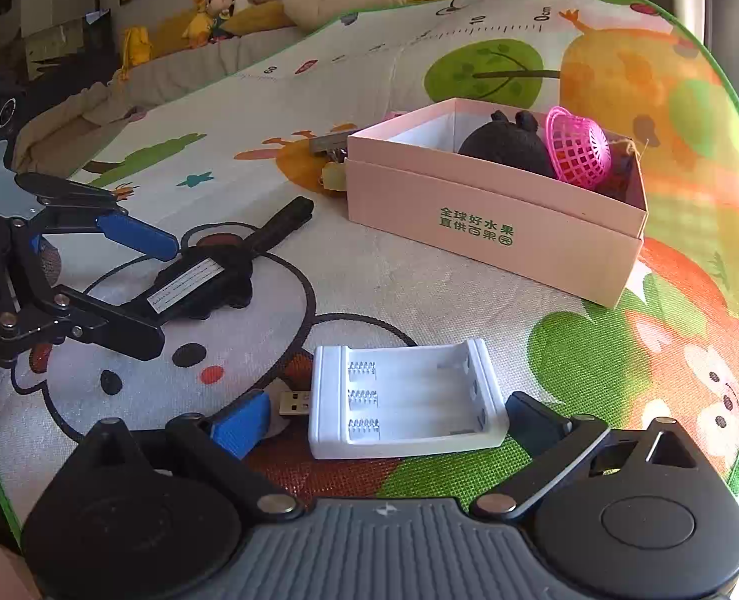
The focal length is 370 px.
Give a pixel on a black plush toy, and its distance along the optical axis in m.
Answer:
(506,144), 0.243 m

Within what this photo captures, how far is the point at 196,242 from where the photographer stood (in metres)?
0.270

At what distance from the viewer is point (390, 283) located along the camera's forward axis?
0.224 m

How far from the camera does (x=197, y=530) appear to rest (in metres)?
0.046

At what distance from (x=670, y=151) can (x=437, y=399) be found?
38.9 cm

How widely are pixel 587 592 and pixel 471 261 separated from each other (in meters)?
0.219

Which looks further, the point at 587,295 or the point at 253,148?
the point at 253,148

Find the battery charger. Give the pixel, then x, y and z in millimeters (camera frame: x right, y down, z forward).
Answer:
(406, 398), at (14, 37, 136)

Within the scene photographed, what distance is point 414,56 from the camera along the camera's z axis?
0.463 m

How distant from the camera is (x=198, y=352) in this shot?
0.599 feet

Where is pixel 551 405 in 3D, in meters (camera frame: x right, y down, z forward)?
(0.084, 0.049, 0.153)

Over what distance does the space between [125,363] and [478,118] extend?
38.3 cm

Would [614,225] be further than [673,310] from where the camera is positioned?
No

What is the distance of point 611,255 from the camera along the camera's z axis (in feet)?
0.582

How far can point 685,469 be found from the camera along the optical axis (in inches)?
1.92

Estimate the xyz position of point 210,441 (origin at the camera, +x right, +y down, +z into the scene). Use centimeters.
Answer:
(-3.8, 3.4, 7.9)

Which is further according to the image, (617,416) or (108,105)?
(108,105)

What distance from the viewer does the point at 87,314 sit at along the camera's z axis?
0.116 m

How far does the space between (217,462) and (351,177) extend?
0.223 metres
